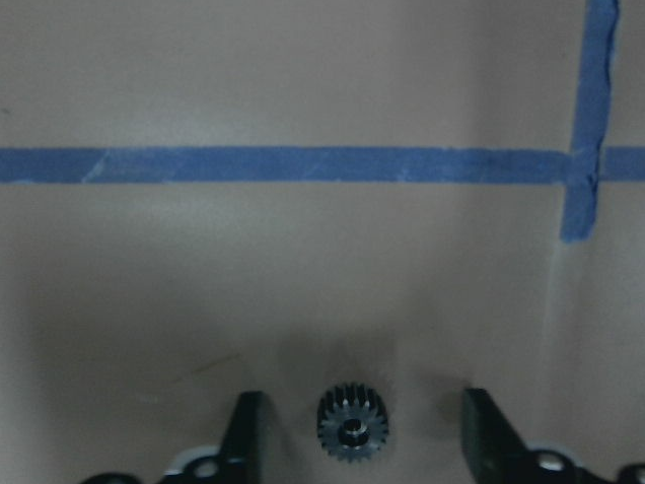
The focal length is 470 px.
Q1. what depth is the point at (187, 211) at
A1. Approximately 14 cm.

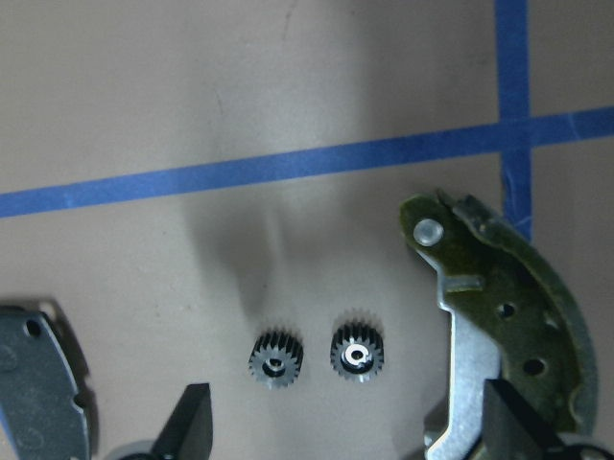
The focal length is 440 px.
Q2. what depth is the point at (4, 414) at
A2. Approximately 21 cm.

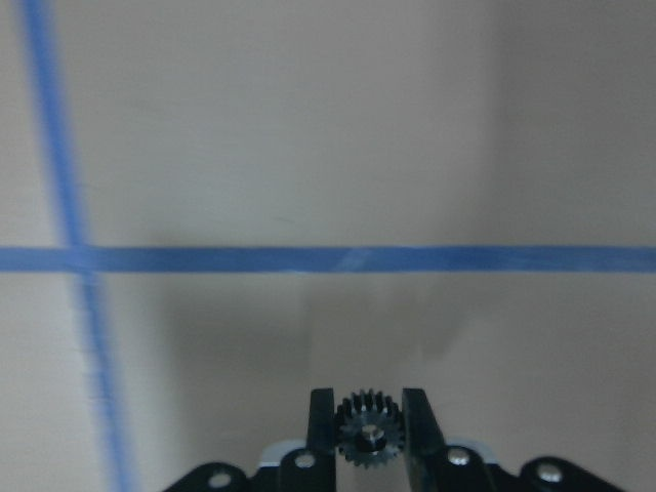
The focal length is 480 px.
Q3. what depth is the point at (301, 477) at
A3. Approximately 11 cm.

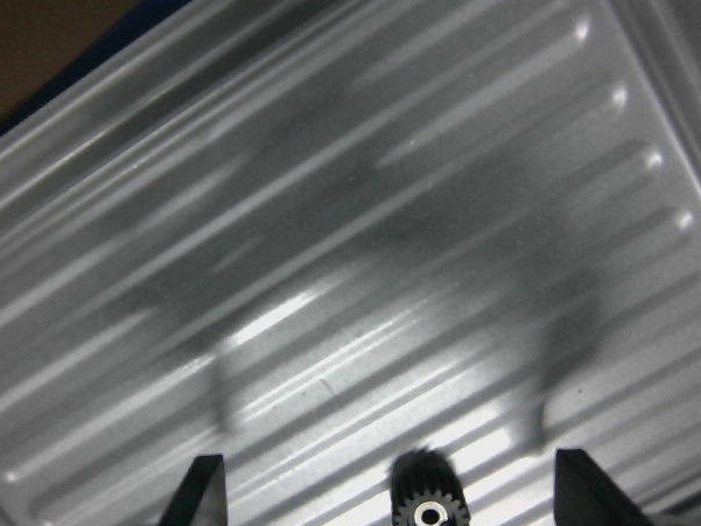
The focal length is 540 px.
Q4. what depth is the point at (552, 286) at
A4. Approximately 15 cm.

